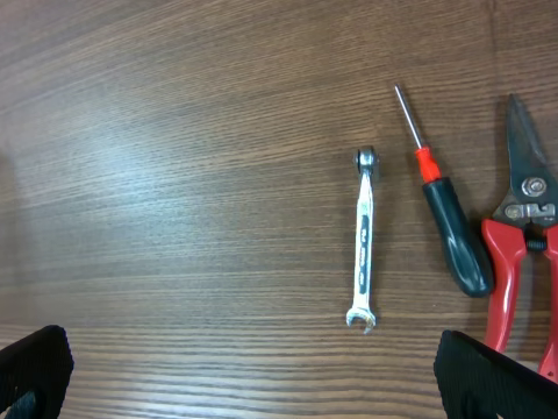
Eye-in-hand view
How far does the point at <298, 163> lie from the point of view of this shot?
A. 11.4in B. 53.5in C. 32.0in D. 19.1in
A. 11.4in
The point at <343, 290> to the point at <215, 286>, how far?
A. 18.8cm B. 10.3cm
B. 10.3cm
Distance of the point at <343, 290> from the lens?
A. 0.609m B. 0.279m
B. 0.279m
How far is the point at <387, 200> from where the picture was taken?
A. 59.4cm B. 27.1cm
B. 27.1cm
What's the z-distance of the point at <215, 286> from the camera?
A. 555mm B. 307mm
B. 307mm
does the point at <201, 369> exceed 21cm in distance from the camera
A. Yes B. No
A. Yes
